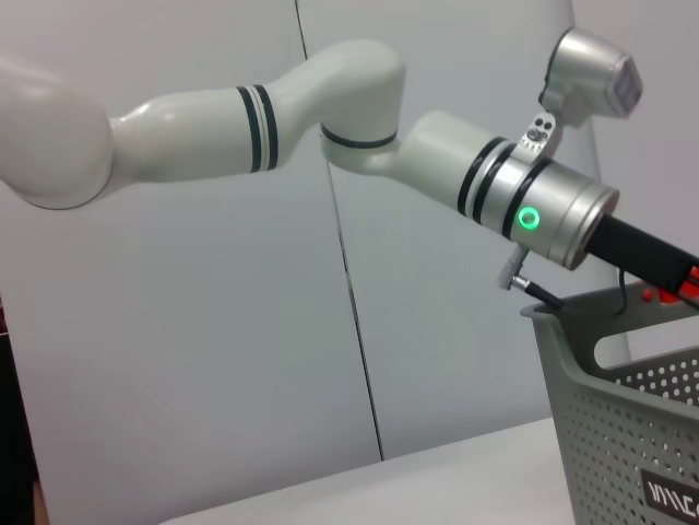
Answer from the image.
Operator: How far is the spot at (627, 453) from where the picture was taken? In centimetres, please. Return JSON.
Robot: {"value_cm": 40.0}
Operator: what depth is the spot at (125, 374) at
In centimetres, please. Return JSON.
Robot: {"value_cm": 80.7}
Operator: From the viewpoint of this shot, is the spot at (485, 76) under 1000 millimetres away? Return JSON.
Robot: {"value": true}
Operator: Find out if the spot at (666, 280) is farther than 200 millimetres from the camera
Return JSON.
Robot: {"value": true}
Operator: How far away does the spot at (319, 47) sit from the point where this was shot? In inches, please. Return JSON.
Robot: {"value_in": 32.9}
